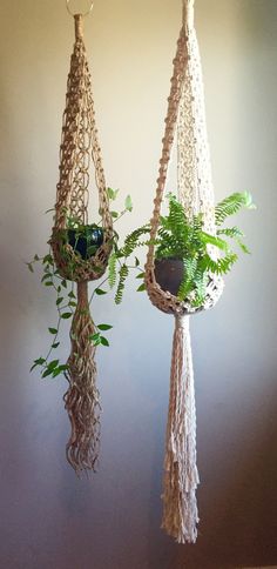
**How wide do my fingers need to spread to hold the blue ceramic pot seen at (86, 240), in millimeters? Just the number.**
94

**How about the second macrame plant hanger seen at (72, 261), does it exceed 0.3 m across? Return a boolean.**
False

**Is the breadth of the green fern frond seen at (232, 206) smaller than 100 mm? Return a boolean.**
True

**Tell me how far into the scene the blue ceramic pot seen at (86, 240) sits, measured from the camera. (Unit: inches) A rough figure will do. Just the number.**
94

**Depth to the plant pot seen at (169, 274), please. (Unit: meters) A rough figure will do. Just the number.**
2.29

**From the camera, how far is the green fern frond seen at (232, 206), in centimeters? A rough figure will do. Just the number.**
238

